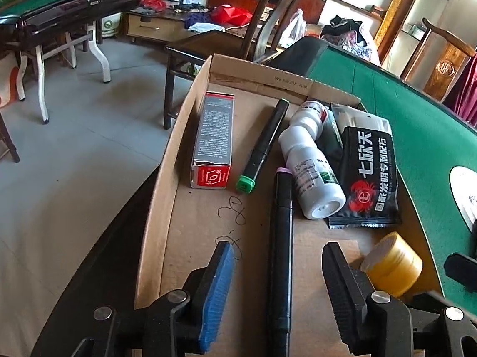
Input: Suppose the planner flips the frame vertically. Which side, left or right, holds the white bottle at (x=322, y=197)?
Output: Right
Input: Suppose the robot spins its wrist half a turn around the camera's viewing axis. Would the white bottle at (x=322, y=197) then appear right or left of the green cap at (x=246, y=184)?
Output: Left
